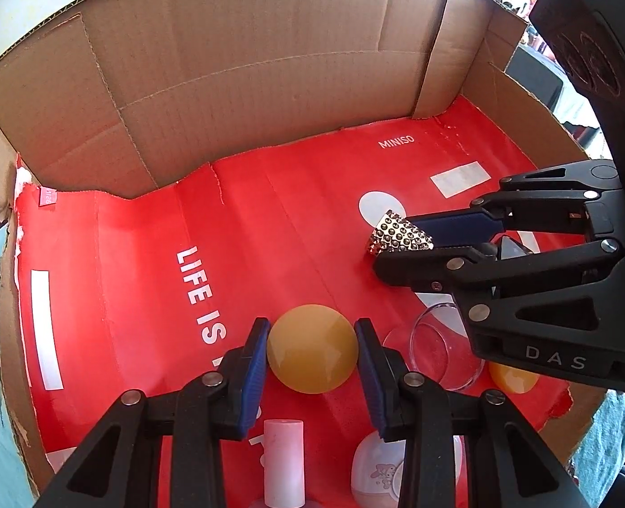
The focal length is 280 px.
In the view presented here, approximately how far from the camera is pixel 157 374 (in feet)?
0.355

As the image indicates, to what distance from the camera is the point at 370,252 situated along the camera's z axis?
0.149 metres

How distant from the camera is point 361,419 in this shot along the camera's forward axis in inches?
4.33

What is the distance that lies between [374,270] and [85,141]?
0.177 metres

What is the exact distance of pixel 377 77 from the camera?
0.540ft

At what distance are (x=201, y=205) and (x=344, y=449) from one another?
0.153m

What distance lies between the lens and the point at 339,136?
0.637ft

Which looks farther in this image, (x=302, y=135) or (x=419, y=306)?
(x=302, y=135)

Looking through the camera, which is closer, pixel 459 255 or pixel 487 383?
pixel 459 255

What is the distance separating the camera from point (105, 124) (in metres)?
0.104

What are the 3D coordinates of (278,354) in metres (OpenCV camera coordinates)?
(-0.013, 0.039, 0.102)

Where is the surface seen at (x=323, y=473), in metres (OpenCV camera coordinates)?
(0.005, 0.101, 0.098)

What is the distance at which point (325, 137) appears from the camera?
19.2cm

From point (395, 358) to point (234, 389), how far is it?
55 mm

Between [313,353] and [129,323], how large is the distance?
0.092 metres

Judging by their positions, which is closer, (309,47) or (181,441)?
(181,441)

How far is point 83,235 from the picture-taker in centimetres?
11.4

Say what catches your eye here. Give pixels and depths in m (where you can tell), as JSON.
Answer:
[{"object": "clear glass cup", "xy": [443, 351]}, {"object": "red liner", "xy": [142, 238], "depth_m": 0.143}, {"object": "nail polish bottle", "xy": [283, 485], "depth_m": 0.082}, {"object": "yellow disc", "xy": [312, 348], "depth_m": 0.103}, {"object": "cardboard box", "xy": [232, 59], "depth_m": 0.114}, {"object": "small white case", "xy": [376, 476], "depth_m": 0.081}]
